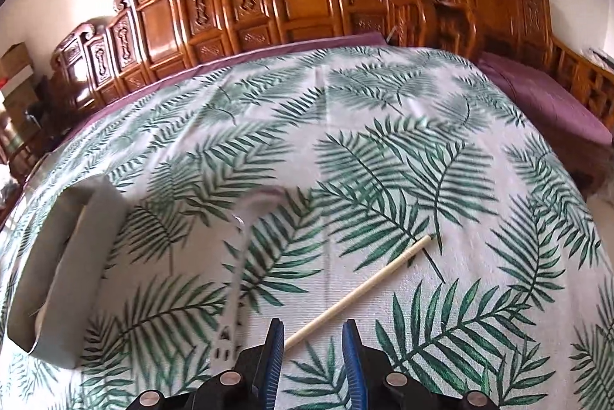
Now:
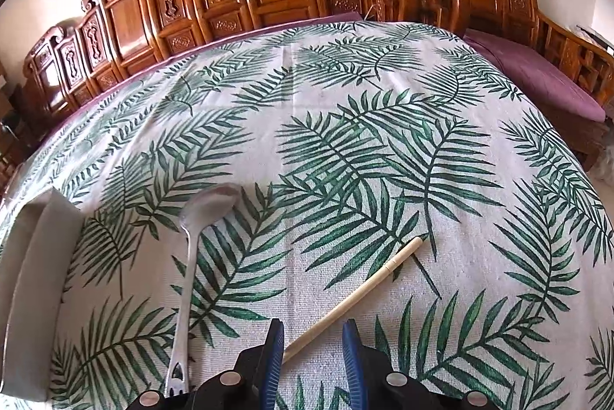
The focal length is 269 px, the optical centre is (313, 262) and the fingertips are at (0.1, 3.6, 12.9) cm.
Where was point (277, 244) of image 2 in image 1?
[316, 235]
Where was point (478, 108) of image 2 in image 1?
[484, 133]
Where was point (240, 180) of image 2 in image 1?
[284, 184]
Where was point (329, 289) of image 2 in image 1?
[358, 271]
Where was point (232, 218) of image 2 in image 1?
[278, 214]
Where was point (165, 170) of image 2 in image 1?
[213, 170]
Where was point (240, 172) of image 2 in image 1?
[283, 177]
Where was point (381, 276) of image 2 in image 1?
[398, 263]
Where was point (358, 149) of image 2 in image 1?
[382, 165]
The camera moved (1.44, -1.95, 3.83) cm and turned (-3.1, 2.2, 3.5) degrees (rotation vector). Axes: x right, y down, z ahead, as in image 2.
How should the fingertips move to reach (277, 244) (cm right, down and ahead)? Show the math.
Same point in image 1: (316, 235)
Lens distortion: small
Corrected for the turn = (316, 235) rotated by (3.1, -2.2, -3.5) degrees = (304, 220)
Parallax in x = 304 - 277 = 27 px
Pixels from centre = 304 - 313 = -9 px
Depth = (focal length * move right - pixels from centre * move ahead) / parallax = (269 * 1.44 - (-9) * 3.83) / 27 = (387.36 - (-34.47)) / 27 = 421.83 / 27 = 15.6 cm
Right of the camera = (x - centre x) * depth / focal length = (277 - 313) * 15.6 / 269 = -2.1 cm
Down from the camera = (y - centre y) * depth / focal length = (244 - 262) * 15.6 / 269 = -1.0 cm
From the fingertips = (right, down, depth) - fingertips = (-2.1, -1.0, 15.6) - (0.1, 3.6, 12.9) = (-2.2, -4.6, 2.7) cm
If I closed now, would that point be between the fingertips? no
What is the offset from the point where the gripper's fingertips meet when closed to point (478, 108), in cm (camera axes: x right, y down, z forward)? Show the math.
Same point in image 1: (484, 133)
Lens distortion: too large to triangulate
Depth by eye: about 19.8 cm
Right of the camera: about 16.4 cm
Down from the camera: about -15.2 cm
From the fingertips = (right, down, depth) - fingertips = (16.4, -15.2, 19.8) - (0.1, 3.6, 12.9) = (16.3, -18.8, 6.9) cm
If I closed now, would that point be between the fingertips? no
